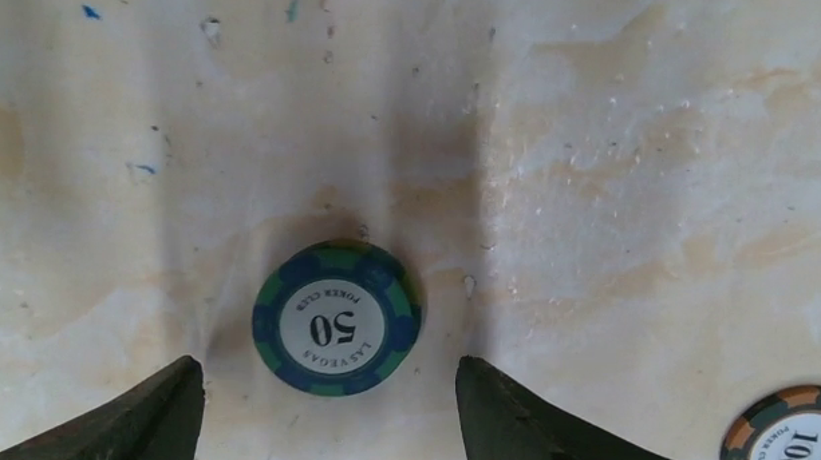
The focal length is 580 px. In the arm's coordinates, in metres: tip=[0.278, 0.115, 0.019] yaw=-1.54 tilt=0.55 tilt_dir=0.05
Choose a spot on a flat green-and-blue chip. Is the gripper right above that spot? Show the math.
Flat green-and-blue chip: pixel (336, 317)
Spot straight below the gripper: (333, 367)
Gap right in the image ≈ 0.000 m
Gap up in the image ≈ 0.014 m
Image right, in the arm's axes = (cos(yaw), sin(yaw)) = (cos(-1.54), sin(-1.54)) = (0.031, -1.000)
Image up, in the arm's axes = (-sin(yaw), cos(yaw)) = (1.000, 0.031)
Move = gap right × image right + gap up × image up = 0.000 × (0.031, -1.000) + 0.014 × (1.000, 0.031) = (0.014, 0.000) m
Target = tip + move = (0.278, 0.115) + (0.014, 0.000) = (0.292, 0.115) m
Distance to move = √(0.014² + 0.000²) = 0.014 m
Lined up (within 0.02 m)? 0.014 < 0.02, so yes
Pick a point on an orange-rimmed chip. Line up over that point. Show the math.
Orange-rimmed chip: pixel (794, 437)
Spot straight below the gripper: (333, 367)
Gap right in the image ≈ 0.132 m
Gap up in the image ≈ -0.025 m
Image right, in the arm's axes = (cos(yaw), sin(yaw)) = (cos(-1.54), sin(-1.54)) = (0.031, -1.000)
Image up, in the arm's axes = (-sin(yaw), cos(yaw)) = (1.000, 0.031)
Move = gap right × image right + gap up × image up = 0.132 × (0.031, -1.000) + (-0.025) × (1.000, 0.031) = (-0.021, -0.133) m
Target = tip + move = (0.278, 0.115) + (-0.021, -0.133) = (0.257, -0.018) m
Distance to move = √((-0.021)² + (-0.133)²) = 0.135 m
Lined up to begin with (within 0.02 m)? 0.135 ≥ 0.02, so no
